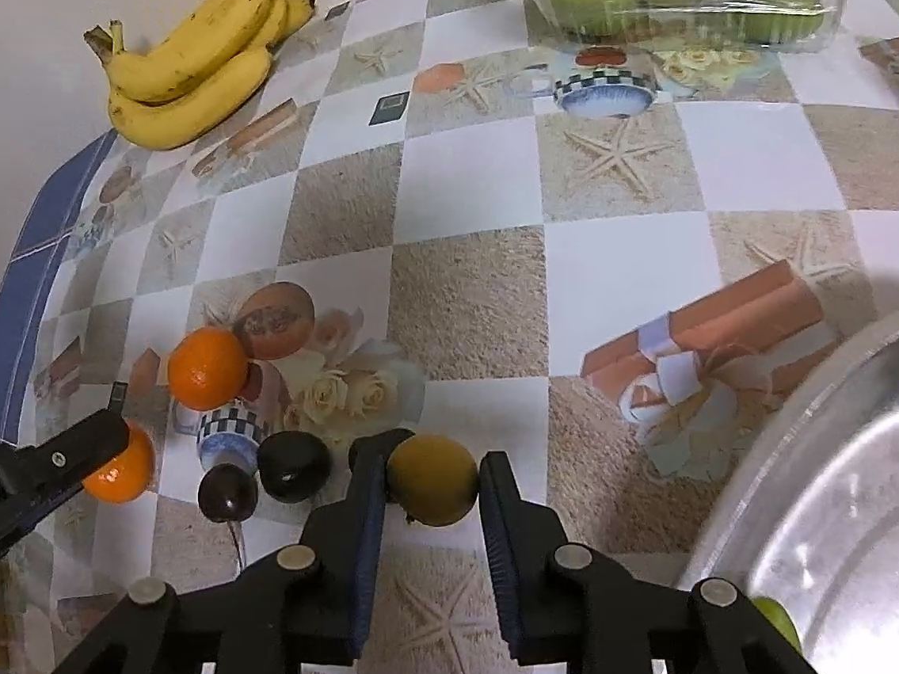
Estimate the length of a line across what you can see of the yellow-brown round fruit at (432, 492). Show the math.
Real span ~ 2.6 cm
Opposite edges: (432, 433), (432, 527)
Span in the image = 527 - 433 = 94 px
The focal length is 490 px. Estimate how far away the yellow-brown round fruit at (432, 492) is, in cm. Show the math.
Distance from the camera = focal length * real span / span in the image = 490 * 2.6 / 94 = 13.6 cm
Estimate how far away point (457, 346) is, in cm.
18.5
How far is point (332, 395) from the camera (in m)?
0.20
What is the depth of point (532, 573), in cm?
7.8
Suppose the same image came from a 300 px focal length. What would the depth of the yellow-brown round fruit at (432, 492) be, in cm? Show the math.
Distance from the camera = focal length * real span / span in the image = 300 * 2.6 / 94 = 8.3 cm
